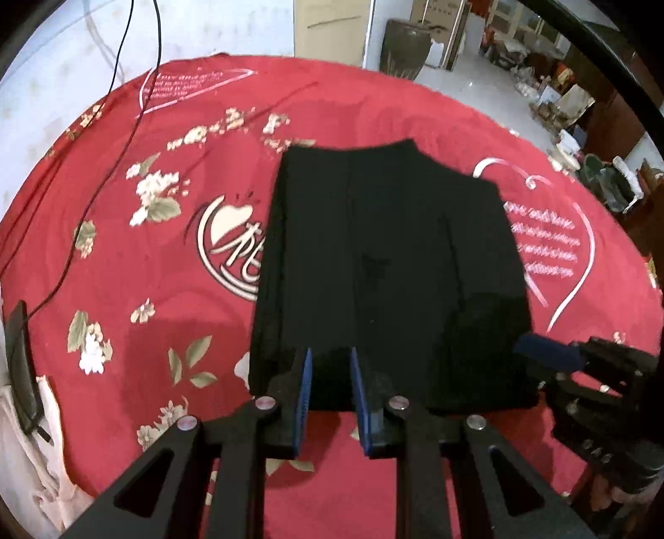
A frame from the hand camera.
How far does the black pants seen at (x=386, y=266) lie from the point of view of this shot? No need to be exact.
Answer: 17 cm.
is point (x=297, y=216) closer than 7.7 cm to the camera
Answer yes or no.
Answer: No.
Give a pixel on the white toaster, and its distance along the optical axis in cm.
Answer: I don't see the white toaster anywhere in the frame.
